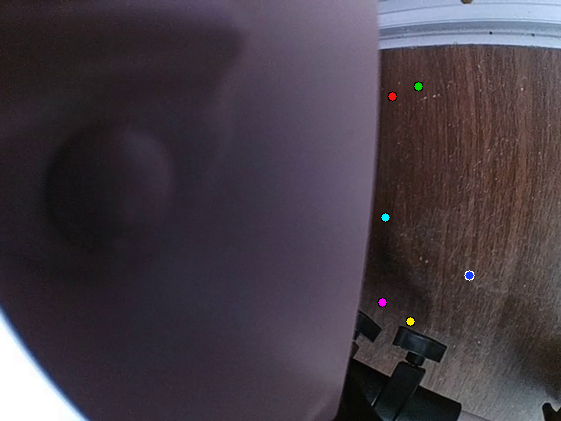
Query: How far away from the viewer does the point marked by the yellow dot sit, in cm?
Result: ~16.9 cm
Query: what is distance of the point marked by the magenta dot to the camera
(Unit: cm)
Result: ~18.2 cm
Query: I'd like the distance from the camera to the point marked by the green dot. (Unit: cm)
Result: ~13.2 cm
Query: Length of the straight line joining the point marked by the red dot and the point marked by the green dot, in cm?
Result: ~1.6 cm
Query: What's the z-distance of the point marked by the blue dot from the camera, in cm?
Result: ~13.6 cm
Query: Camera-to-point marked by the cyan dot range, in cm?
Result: ~16.7 cm
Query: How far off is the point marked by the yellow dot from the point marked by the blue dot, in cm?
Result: ~5.2 cm
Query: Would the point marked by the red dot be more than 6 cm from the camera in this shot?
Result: yes
